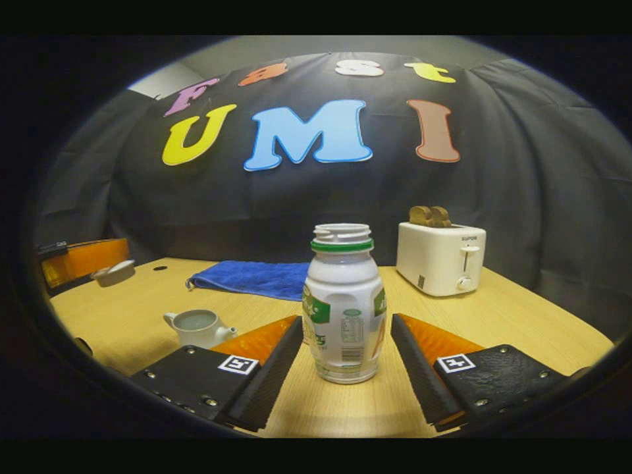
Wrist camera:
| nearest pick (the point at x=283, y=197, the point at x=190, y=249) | the point at x=283, y=197 |
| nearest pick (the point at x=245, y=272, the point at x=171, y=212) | the point at x=245, y=272 |
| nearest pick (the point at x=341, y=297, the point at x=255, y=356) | the point at x=255, y=356 |
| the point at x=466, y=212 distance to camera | 0.457 metres |
